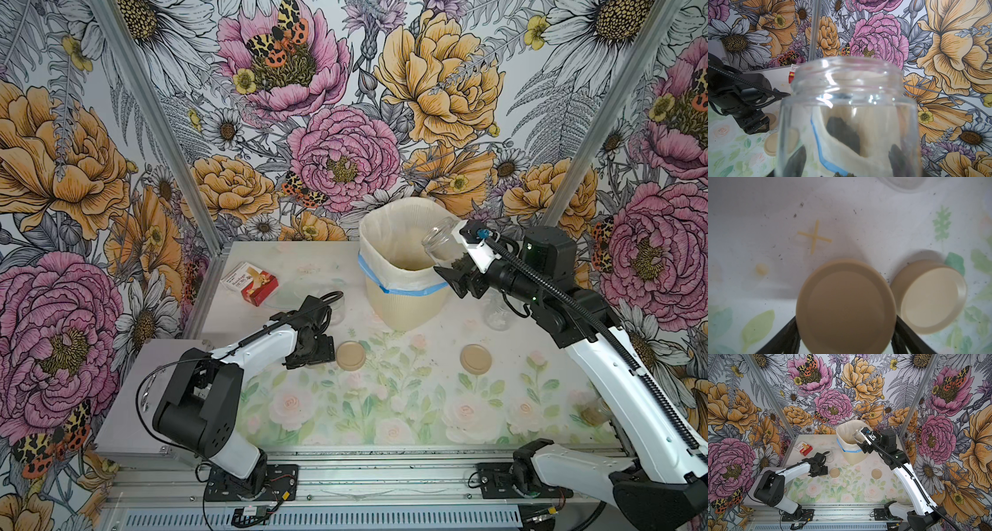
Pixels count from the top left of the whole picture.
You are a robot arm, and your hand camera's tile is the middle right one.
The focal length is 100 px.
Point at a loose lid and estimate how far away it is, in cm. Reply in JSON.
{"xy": [929, 298], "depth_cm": 11.2}
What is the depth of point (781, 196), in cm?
8.8
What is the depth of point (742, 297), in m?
0.10
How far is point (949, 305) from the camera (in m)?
0.12
